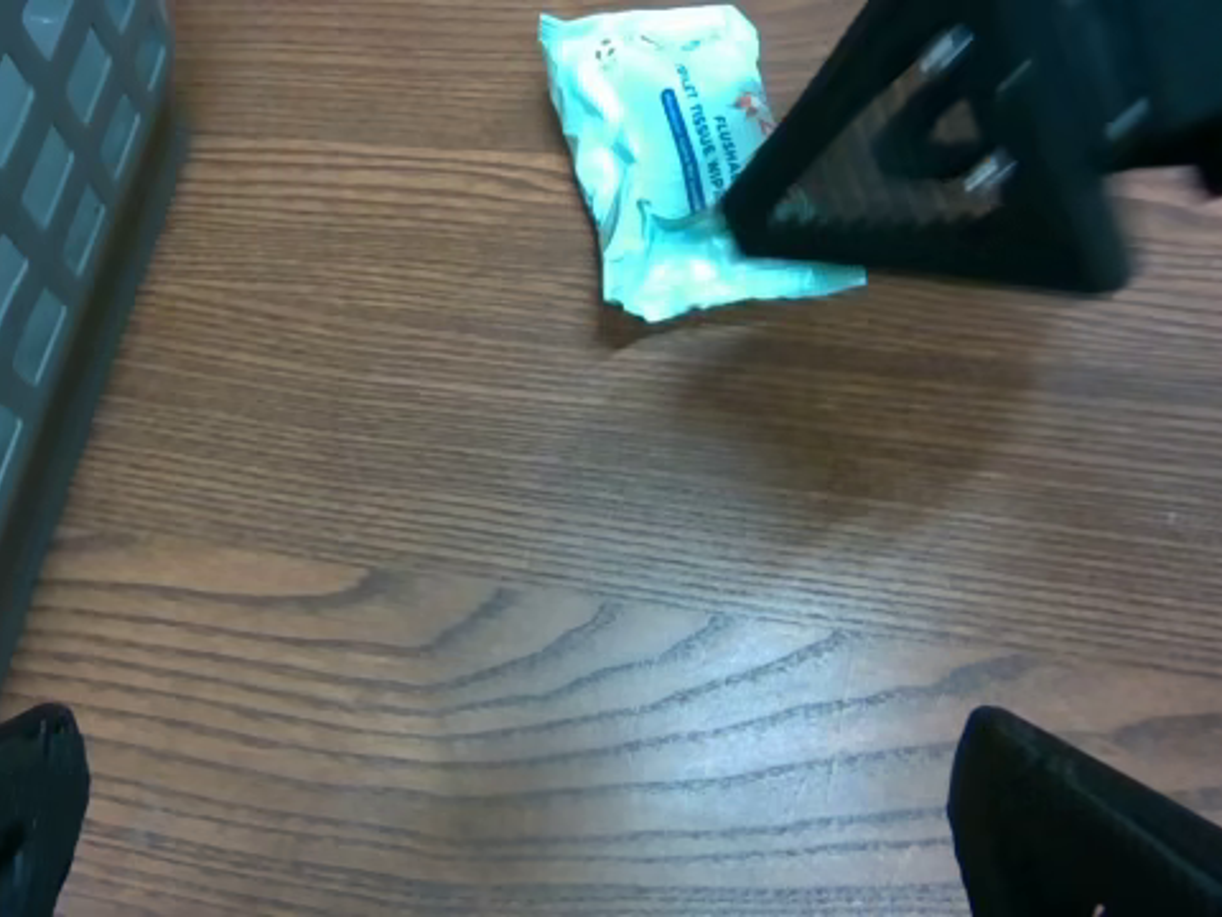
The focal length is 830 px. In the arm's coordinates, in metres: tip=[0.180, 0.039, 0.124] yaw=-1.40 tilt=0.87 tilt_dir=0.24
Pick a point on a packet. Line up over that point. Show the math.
Packet: pixel (650, 67)
Spot straight below the gripper: (541, 791)
Error right in the image ≈ 0.039 m
Error up in the image ≈ 0.220 m
Image right, in the arm's axes = (cos(yaw), sin(yaw)) = (cos(-1.40), sin(-1.40)) = (0.170, -0.985)
Image up, in the arm's axes = (-sin(yaw), cos(yaw)) = (0.985, 0.170)
Move = error right * image right + error up * image up = 0.039 * (0.170, -0.985) + 0.220 * (0.985, 0.170) = (0.223, -0.001) m
New position = tip + move = (0.180, 0.039) + (0.223, -0.001) = (0.403, 0.038) m
Distance to move = sqrt(0.223^2 + (-0.001)^2) = 0.223 m
Lined up before moving (within 0.02 m)? 0.223 >= 0.02, so no
